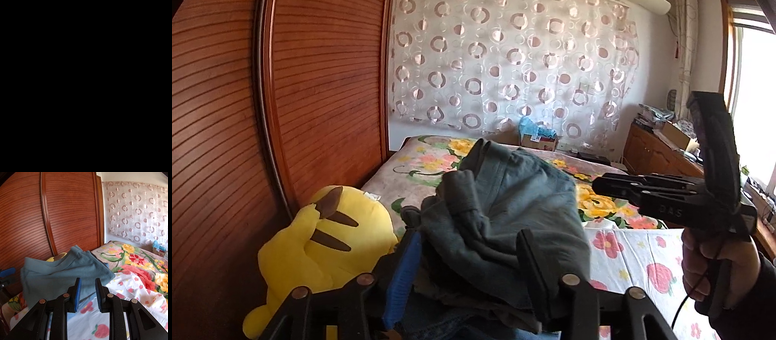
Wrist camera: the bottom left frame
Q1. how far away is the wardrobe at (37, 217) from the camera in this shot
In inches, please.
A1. 21.4

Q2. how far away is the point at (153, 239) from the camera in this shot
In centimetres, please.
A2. 117.7

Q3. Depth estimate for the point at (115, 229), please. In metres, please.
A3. 1.797

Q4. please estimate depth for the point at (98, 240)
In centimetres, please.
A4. 121.1

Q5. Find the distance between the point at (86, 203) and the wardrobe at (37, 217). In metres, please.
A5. 0.573

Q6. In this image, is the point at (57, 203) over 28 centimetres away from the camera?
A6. Yes

